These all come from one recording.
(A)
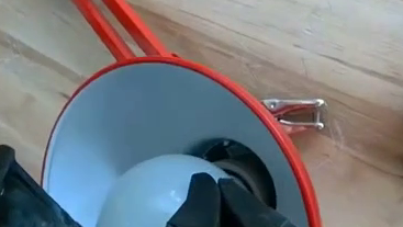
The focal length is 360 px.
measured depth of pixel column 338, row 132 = 219 millimeters
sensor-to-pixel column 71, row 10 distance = 315 millimeters
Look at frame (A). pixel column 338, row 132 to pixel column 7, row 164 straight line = 181 millimeters
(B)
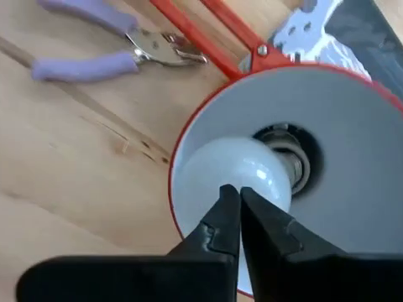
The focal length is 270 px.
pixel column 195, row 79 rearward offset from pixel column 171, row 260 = 203 millimeters
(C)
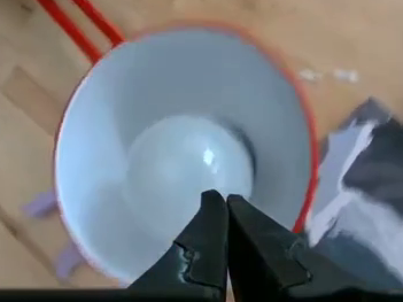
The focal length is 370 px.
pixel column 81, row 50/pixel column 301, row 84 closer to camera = pixel column 301, row 84
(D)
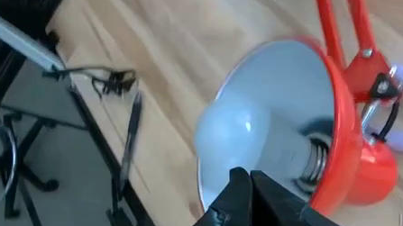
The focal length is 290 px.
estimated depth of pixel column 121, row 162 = 381 millimeters
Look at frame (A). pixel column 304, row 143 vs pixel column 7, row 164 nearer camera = pixel column 7, row 164
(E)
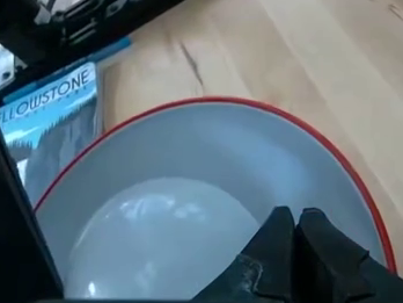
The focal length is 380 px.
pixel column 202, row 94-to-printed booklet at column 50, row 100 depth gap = 78 millimeters
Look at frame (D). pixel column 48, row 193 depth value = 1731 millimeters
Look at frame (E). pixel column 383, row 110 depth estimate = 235 millimeters
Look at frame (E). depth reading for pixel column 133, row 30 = 404 millimeters
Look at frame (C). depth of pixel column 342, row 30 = 287 millimeters
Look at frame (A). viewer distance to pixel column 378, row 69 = 210 millimeters
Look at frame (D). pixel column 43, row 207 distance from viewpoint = 1740 millimeters
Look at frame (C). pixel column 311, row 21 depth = 293 millimeters
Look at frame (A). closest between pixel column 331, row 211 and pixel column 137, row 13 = pixel column 331, row 211
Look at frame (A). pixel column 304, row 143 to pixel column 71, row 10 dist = 228 millimeters
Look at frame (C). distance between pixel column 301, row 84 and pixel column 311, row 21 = 52 millimeters
